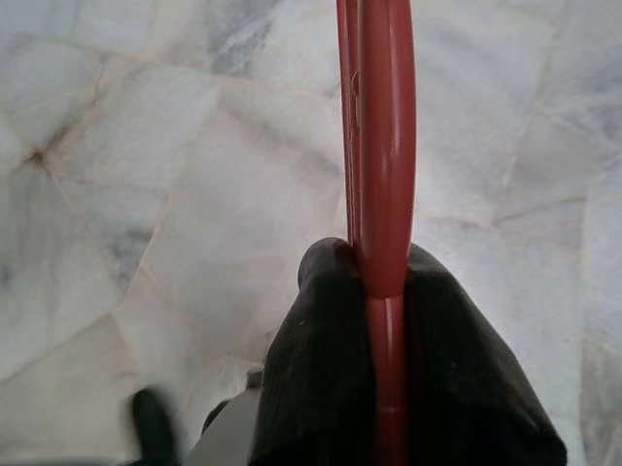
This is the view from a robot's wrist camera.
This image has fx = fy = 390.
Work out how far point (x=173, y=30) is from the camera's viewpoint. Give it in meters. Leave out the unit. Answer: 0.712
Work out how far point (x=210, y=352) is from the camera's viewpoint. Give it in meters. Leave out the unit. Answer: 0.644
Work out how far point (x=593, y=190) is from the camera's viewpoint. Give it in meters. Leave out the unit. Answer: 0.636
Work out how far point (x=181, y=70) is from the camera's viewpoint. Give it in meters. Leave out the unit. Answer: 0.701
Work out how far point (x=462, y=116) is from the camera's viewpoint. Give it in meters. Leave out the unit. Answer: 0.661
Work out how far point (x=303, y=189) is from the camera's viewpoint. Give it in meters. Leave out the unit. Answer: 0.663
